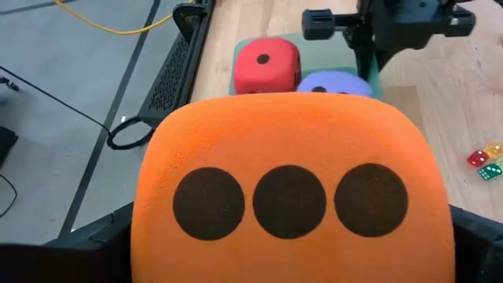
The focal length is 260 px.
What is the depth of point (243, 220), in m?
0.061
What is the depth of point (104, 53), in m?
2.094
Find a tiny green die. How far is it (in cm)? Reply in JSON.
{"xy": [490, 171], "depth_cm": 27.2}
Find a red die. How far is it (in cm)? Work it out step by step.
Pixel: (268, 60)
Opposite edges: (234, 66), (299, 63)
Span in pixels = √((299 − 234)² + (66 − 63)²) = 65 px
Physical span ≈ 8.3 cm
Distance from the camera = focal length × physical span / span in pixels = 260 × 8.3 / 65 = 33.2 cm
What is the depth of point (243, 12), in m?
0.509
